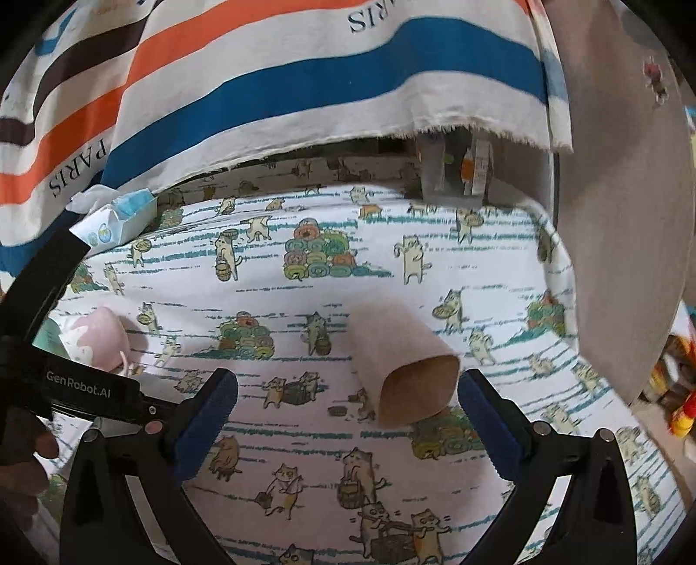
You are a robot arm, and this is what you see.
Need depth of the striped towel at (260, 78) from the camera. Answer: 21.9 centimetres
I'm checking: the point at (305, 454) further than 23 centimetres from the camera? Yes or no? Answer: no
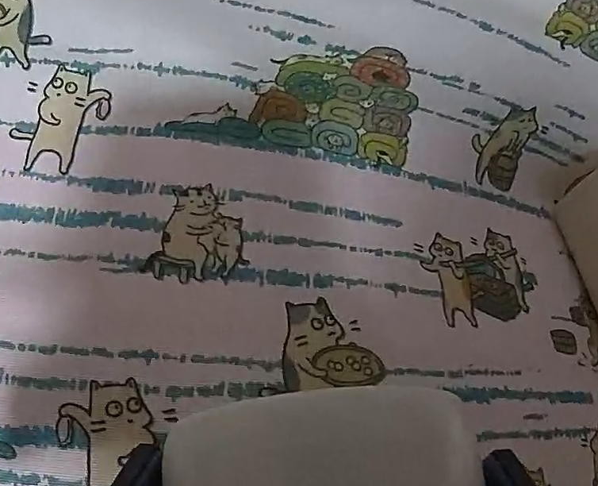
Need depth of the cat-print cloth at (243, 56) from the camera. Answer: 18.8 centimetres
I'm checking: the point at (220, 268) further than 30 centimetres from the camera? Yes or no? Answer: no
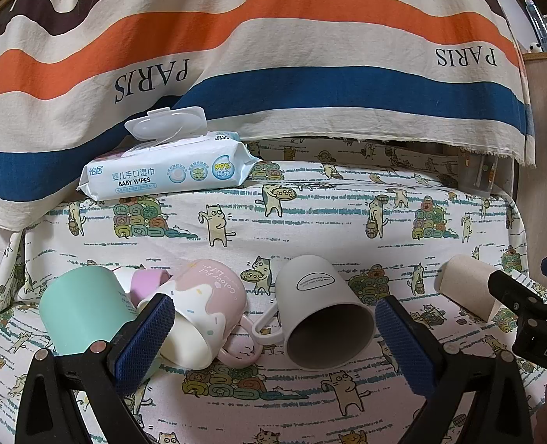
Need depth of the cat-print tablecloth at (313, 220) from the camera. Answer: 27.9 centimetres
I'm checking: the mint cup at (80, 317) further than 7 centimetres from the camera? Yes or no? Answer: yes
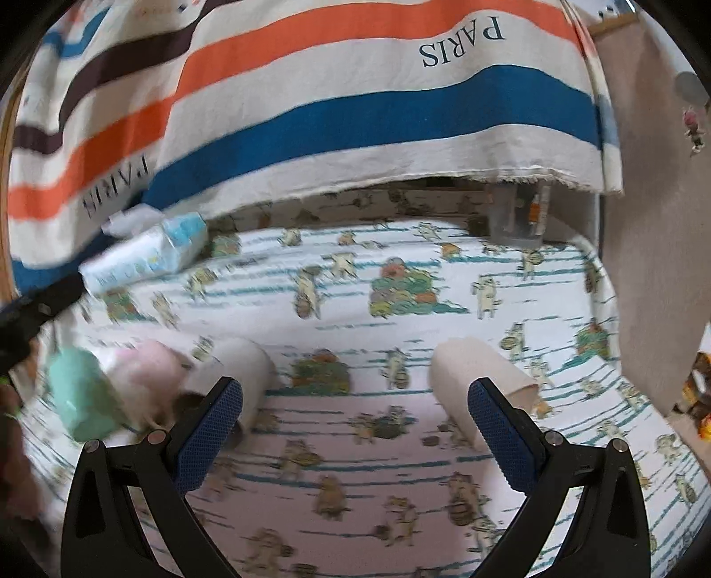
Need depth of the point at (155, 146) from the camera. Answer: 27.7 centimetres
I'm checking: the white mug at (236, 371) further than 10 centimetres from the camera? Yes or no? Answer: yes
